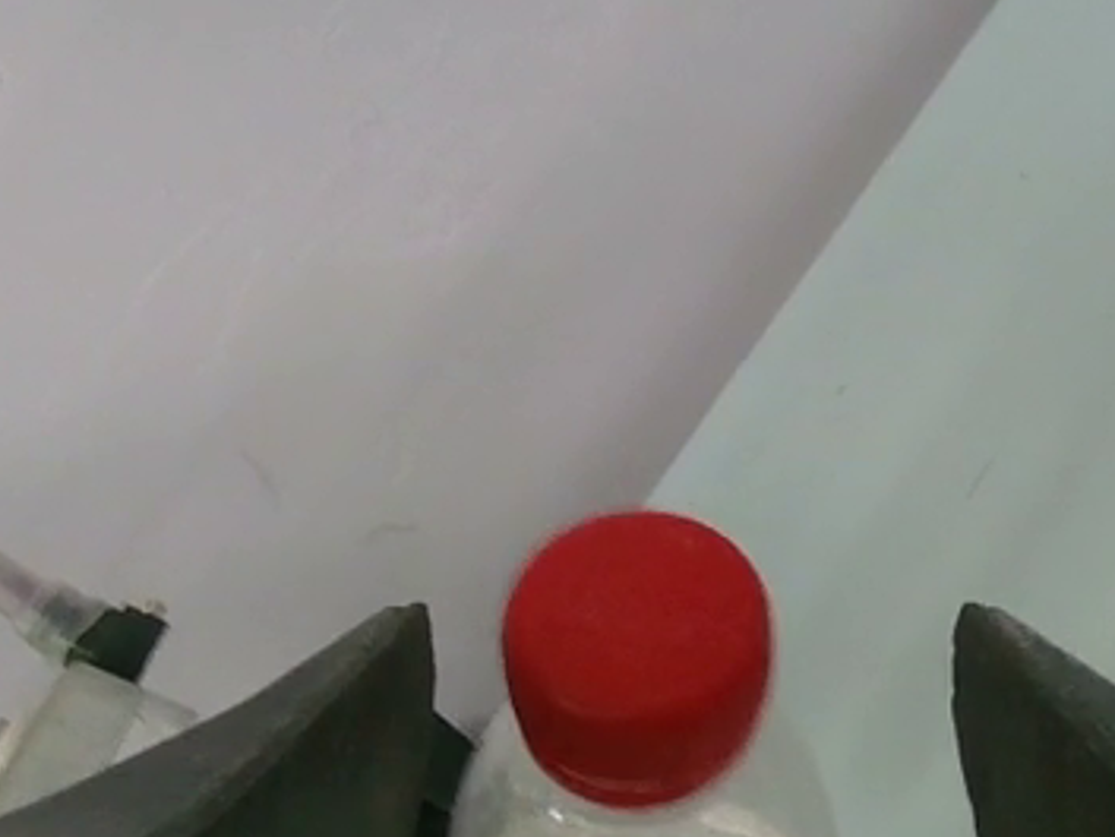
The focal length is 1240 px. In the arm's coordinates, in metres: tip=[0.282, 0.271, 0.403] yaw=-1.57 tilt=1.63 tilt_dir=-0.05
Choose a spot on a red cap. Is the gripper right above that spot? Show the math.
Red cap: pixel (639, 614)
Where the gripper would land: (689, 633)
Error right in the picture ≈ -0.001 m
Error up in the picture ≈ -0.002 m
Picture right, in the arm's axes = (cos(yaw), sin(yaw)) = (cos(-1.57), sin(-1.57)) = (0.001, -1.000)
Picture up, in the arm's axes = (-sin(yaw), cos(yaw)) = (1.000, 0.001)
Move = error right * picture right + error up * picture up = -0.001 * (0.001, -1.000) + (-0.002) * (1.000, 0.001) = (-0.002, 0.001) m
New position = tip + move = (0.282, 0.271) + (-0.002, 0.001) = (0.280, 0.272) m
Distance to move = sqrt((-0.002)^2 + 0.001^2) = 0.002 m
Lined up (within 0.02 m)? 0.002 < 0.02, so yes
